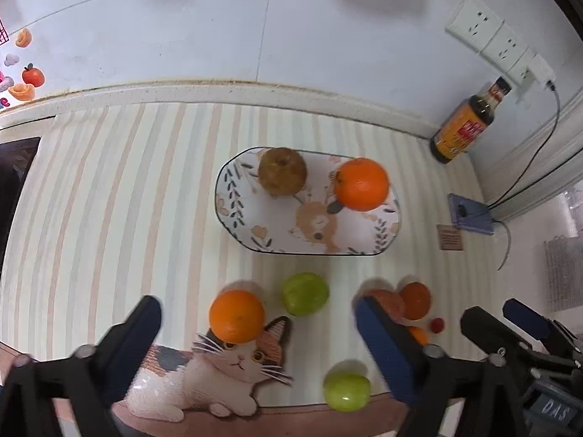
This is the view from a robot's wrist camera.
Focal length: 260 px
If x increases rightward in the image, is the image x of the brown pear minus the image x of the small red fruit at (437, 325) positive or negative?
A: negative
B: positive
A
To crop the small red fruit at (437, 325) out of the photo while keeping the dark sauce bottle at (465, 128), which edge should you trim from: top or bottom?
A: bottom
B: top
A
If objects were handed over in order from the top of the image to the bottom, which of the small red fruit at (437, 325) or the brown pear would be handed over last?
A: the small red fruit
B: the brown pear
A
To place a cup beside the brown pear on the side away from the small red fruit at (437, 325), should it go left or right of the brown pear in the image?
A: left
B: right
A
